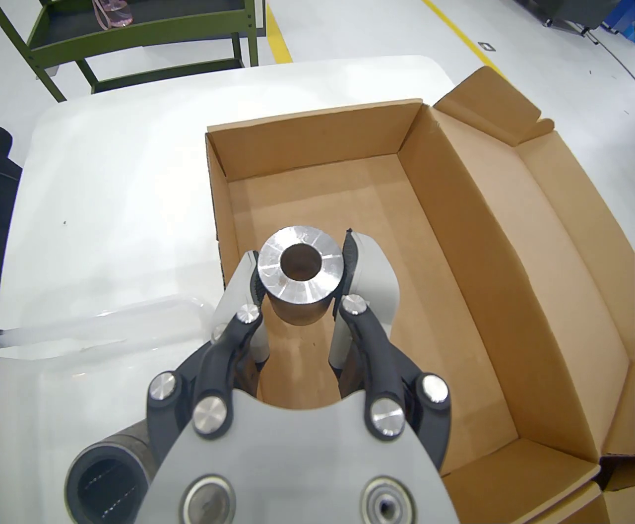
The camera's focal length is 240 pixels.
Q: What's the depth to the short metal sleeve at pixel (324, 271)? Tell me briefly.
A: Maybe 107 millimetres.
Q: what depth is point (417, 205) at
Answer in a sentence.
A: Its depth is about 255 millimetres.
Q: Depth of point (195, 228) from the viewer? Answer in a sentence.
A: It's roughly 237 millimetres from the lens.
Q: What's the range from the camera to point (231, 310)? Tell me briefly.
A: Roughly 92 millimetres from the viewpoint.
